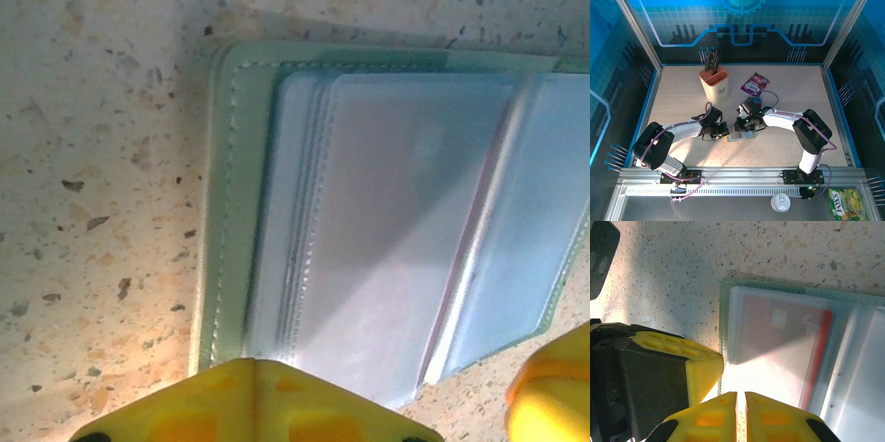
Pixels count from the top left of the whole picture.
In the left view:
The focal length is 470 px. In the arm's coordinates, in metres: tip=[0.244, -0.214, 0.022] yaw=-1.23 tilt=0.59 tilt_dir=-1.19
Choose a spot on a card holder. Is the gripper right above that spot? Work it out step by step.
Card holder: pixel (224, 192)
Going straight down, the gripper lands at: (235, 364)
Gap right in the image ≈ -0.001 m
Gap up in the image ≈ 0.040 m
Image right, in the arm's axes = (cos(yaw), sin(yaw)) = (cos(-1.23), sin(-1.23)) = (0.334, -0.942)
Image up, in the arm's axes = (-sin(yaw), cos(yaw)) = (0.942, 0.334)
Move = gap right × image right + gap up × image up = -0.001 × (0.334, -0.942) + 0.040 × (0.942, 0.334) = (0.037, 0.014) m
Target = tip + move = (0.244, -0.214) + (0.037, 0.014) = (0.281, -0.200) m
Length of the move = √(0.037² + 0.014²) = 0.040 m
Lined up (within 0.02 m)? 0.040 ≥ 0.02, so no
